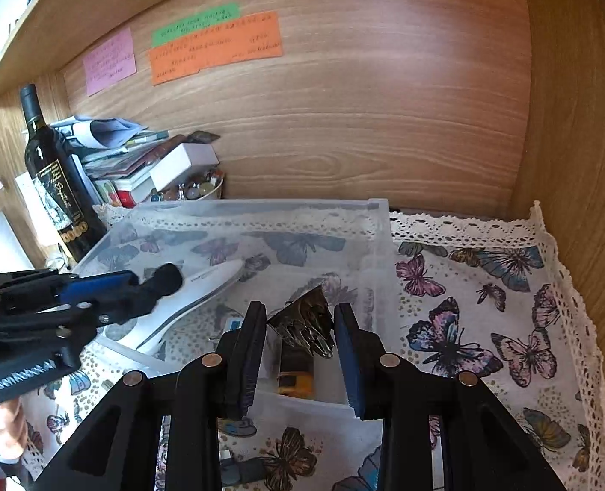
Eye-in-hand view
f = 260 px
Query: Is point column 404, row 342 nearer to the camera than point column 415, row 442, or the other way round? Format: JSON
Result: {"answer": "point column 415, row 442"}
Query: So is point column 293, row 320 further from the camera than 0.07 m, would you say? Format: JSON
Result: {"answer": true}
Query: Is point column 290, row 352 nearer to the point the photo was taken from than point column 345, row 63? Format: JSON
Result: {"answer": true}
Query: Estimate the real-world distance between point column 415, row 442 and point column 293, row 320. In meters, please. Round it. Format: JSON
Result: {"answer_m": 0.09}
